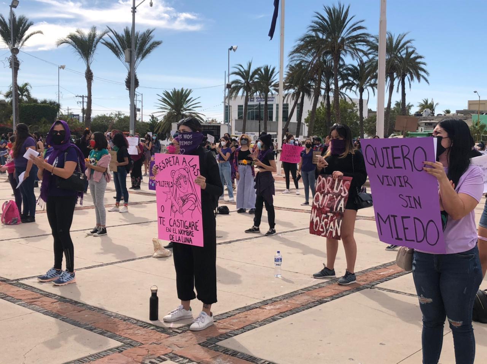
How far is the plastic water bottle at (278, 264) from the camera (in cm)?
656.2
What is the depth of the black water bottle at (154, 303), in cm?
484.0
